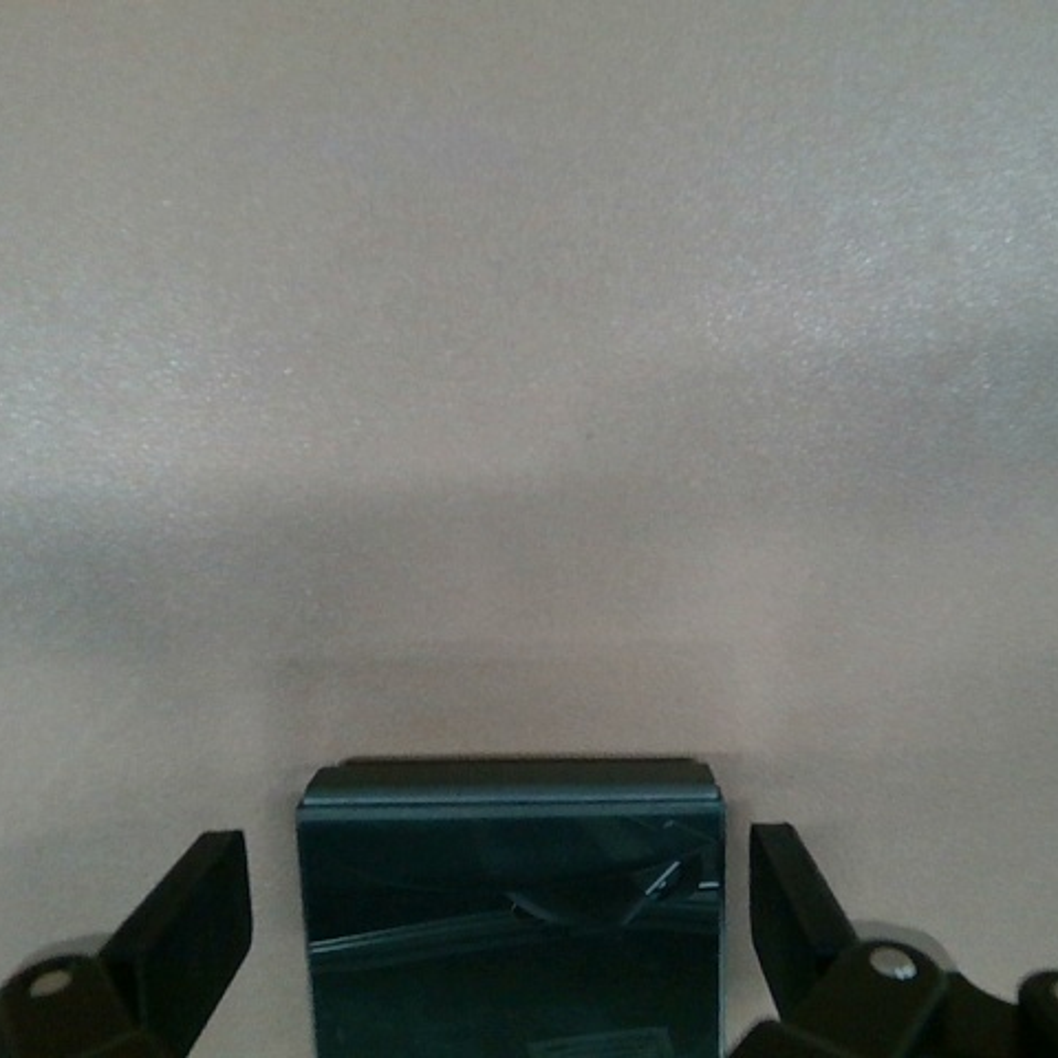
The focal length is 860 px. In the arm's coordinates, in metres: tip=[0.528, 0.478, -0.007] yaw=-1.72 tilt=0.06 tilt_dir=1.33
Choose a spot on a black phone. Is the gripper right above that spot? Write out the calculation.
Black phone: at (505, 926)
Where the gripper would land: (500, 842)
Error right in the picture ~ 0.004 m
Error up in the picture ~ -0.004 m
Picture right, in the arm's axes = (cos(yaw), sin(yaw)) = (cos(-1.72), sin(-1.72)) = (-0.149, -0.989)
Picture up, in the arm's axes = (-sin(yaw), cos(yaw)) = (0.989, -0.149)
Move = error right * picture right + error up * picture up = 0.004 * (-0.149, -0.989) + (-0.004) * (0.989, -0.149) = (-0.005, -0.003) m
New position = tip + move = (0.528, 0.478) + (-0.005, -0.003) = (0.523, 0.475) m
Distance to move = sqrt((-0.005)**2 + (-0.003)**2) = 0.006 m
Lined up (within 0.02 m)? 0.006 < 0.02, so yes
